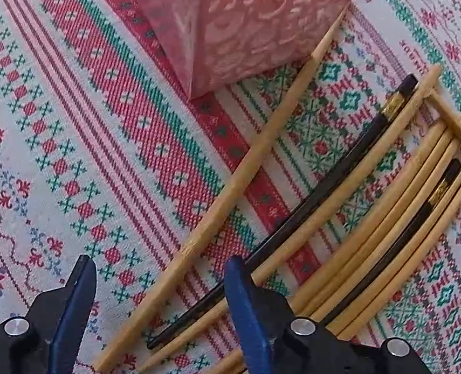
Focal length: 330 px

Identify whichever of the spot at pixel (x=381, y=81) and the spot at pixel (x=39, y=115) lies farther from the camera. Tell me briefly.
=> The spot at pixel (x=381, y=81) is farther.
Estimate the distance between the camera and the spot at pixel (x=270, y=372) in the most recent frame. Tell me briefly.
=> Around 6.9 cm.
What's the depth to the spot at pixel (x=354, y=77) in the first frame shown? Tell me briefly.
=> I'd estimate 16.3 cm.
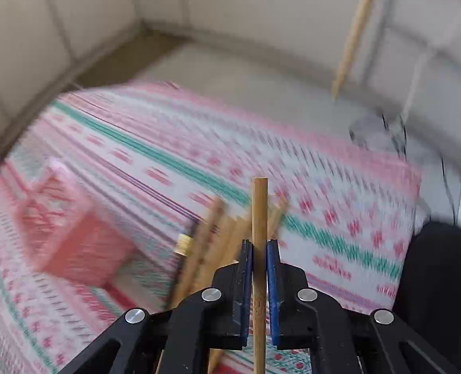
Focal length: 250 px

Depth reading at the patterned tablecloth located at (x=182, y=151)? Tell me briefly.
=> Its depth is about 29.1 cm.
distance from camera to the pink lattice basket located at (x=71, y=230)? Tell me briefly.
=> Somewhere near 15.8 cm.
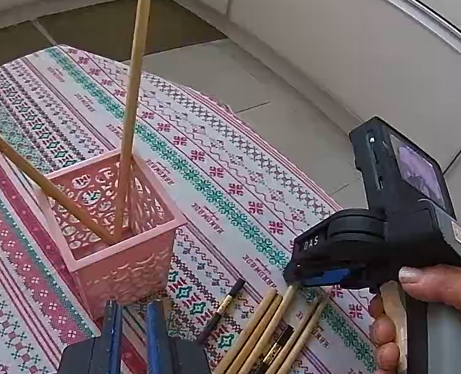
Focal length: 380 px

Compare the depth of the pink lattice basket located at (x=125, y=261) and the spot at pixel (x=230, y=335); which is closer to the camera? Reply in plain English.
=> The pink lattice basket located at (x=125, y=261), by the look of it.
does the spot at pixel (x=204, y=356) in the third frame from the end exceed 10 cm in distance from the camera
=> yes
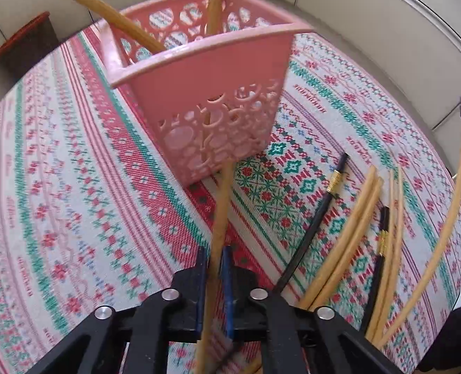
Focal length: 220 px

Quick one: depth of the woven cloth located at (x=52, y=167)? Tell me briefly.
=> Depth: 14.8 cm.
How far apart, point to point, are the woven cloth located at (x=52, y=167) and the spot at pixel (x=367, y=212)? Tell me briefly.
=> The distance is about 26.9 cm.
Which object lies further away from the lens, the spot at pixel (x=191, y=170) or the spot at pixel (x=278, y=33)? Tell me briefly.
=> That would be the spot at pixel (x=191, y=170).
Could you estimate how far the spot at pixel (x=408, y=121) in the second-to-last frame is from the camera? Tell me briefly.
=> Approximately 75.0 cm.
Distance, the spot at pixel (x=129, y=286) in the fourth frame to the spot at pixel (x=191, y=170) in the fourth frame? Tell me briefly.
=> Around 8.6 cm.
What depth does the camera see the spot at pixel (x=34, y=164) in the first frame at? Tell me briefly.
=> It's roughly 12.8 cm from the lens.
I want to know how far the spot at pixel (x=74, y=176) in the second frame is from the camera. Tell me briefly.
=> It's about 29.4 cm away.
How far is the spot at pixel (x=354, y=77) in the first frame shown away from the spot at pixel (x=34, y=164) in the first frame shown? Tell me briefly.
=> Best guess: 16.5 cm.
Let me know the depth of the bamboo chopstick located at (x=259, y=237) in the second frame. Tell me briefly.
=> I'd say 10.6 cm.
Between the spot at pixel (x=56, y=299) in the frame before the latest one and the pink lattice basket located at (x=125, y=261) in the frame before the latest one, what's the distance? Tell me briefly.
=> Around 9.7 cm, point to point.
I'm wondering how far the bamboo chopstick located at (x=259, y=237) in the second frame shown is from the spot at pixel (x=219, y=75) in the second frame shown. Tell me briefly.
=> 78.5 cm
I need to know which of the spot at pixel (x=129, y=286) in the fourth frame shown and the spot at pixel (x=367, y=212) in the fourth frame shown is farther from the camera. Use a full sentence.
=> The spot at pixel (x=367, y=212) in the fourth frame shown is the farther one.
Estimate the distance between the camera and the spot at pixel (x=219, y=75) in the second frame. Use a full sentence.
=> The spot at pixel (x=219, y=75) in the second frame sits about 77.8 cm away.
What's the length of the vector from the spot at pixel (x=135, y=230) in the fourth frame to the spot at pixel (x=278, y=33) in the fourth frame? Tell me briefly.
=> ~13.7 cm
